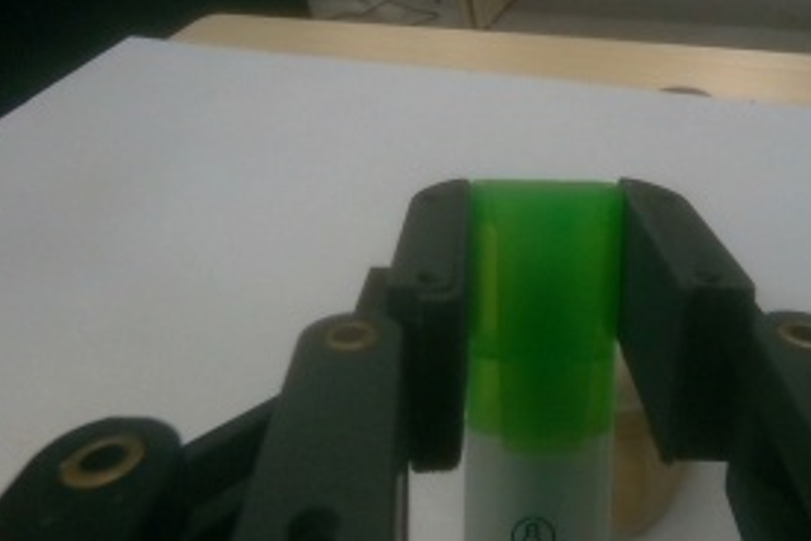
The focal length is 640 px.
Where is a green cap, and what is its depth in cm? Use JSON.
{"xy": [545, 224], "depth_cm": 9.1}
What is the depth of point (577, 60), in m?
0.506
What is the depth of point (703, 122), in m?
0.395
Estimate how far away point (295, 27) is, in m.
0.641
